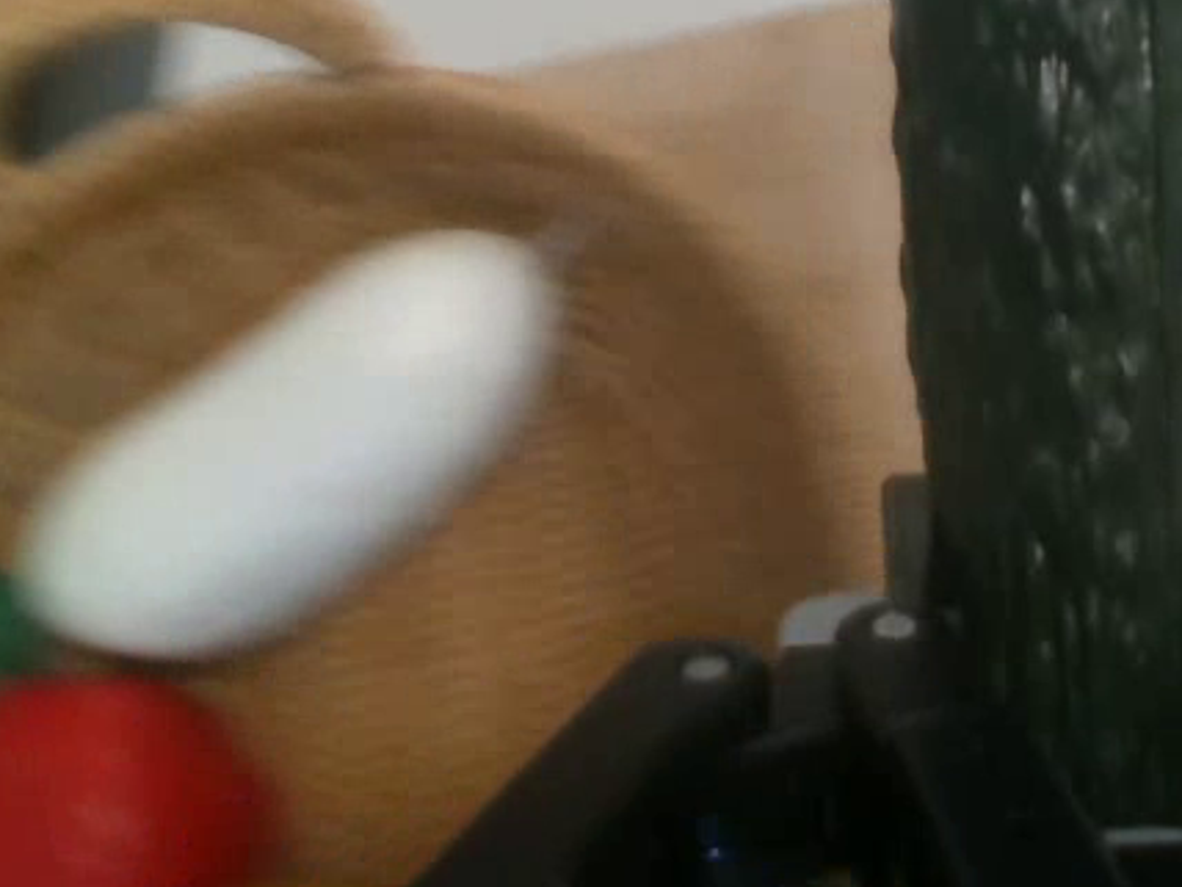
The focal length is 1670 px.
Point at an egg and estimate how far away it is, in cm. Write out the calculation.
Position in the image: (296, 446)
Endpoints: (56, 631), (550, 278)
Size in the image = √((550 - 56)² + (631 - 278)²) = 607 px
Actual size ≈ 13.3 cm
Distance = focal length · actual size / size in the image = 1670 · 13.3 / 607 = 36.6 cm
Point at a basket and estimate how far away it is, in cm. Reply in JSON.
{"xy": [628, 537], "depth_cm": 39.5}
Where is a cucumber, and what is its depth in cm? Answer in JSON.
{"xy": [1075, 205], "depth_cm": 14.2}
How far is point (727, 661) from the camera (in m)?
0.136
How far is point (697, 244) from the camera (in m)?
0.344
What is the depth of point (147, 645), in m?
0.375
